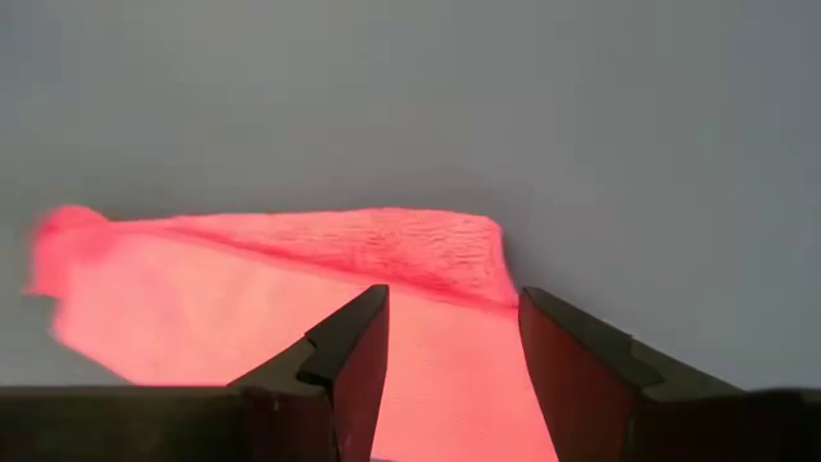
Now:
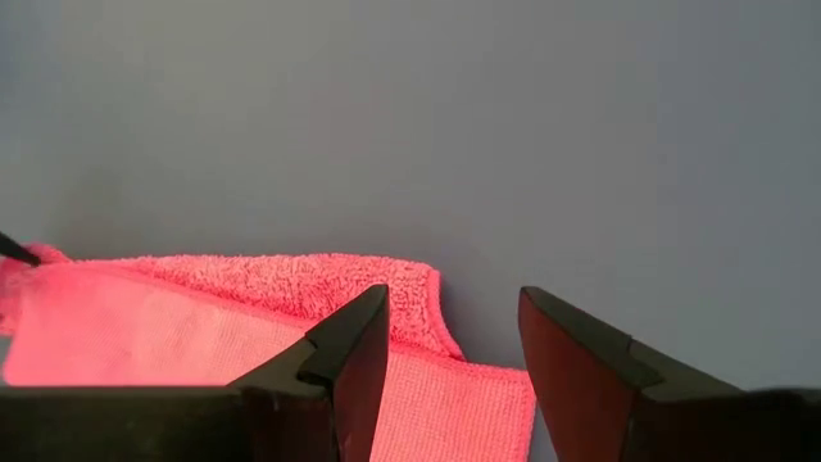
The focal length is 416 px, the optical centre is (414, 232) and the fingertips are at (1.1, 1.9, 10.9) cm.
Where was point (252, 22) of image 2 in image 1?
out of view
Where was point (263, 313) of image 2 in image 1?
[313, 270]
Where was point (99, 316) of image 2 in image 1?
[144, 276]
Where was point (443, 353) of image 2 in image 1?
[507, 303]
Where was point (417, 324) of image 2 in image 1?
[479, 276]
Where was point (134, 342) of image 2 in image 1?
[183, 300]
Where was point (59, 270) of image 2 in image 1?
[100, 231]
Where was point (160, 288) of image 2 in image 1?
[204, 247]
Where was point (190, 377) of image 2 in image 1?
[243, 334]
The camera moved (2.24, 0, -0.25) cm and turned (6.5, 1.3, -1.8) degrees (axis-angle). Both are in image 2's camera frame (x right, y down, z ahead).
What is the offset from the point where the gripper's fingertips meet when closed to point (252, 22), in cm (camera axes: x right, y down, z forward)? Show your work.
Same point in image 1: out of view, so can't triangulate
Depth ≈ 27.4 cm
Right of the camera ≈ -10.8 cm
Down from the camera ≈ -14.0 cm
Offset = (right, down, depth) − fingertips = (-10.8, -14.0, 27.4) − (1.1, 1.9, 10.9) = (-11.9, -15.9, 16.5) cm
Between the fingers? no
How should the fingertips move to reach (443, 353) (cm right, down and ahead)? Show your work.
Same point in image 1: (507, 303)
Lens distortion: small
With the camera's turn undone = (507, 303) rotated by (-6.5, -1.3, 1.8) degrees = (496, 355)
Parallax in x = 496 − 443 = 53 px
Pixels from centre = 496 − 414 = 82 px
Depth = (focal length × move right − pixels from centre × move ahead) ÷ parallax = (416 × 2.24 − 82 × (-0.25)) ÷ 53 = (931.84 − (-20.5)) ÷ 53 = 952.34 ÷ 53 = 18.0 cm
Right of the camera = (x − centre x) × depth ÷ focal length = (443 − 414) × 18.0 ÷ 416 = 1.3 cm
Down from the camera = (y − centre y) × depth ÷ focal length = (353 − 232) × 18.0 ÷ 416 = 5.2 cm
Offset = (right, down, depth) − fingertips = (1.3, 5.2, 18.0) − (1.1, 1.9, 10.9) = (0.2, 3.3, 7.1) cm
Between the fingers? no
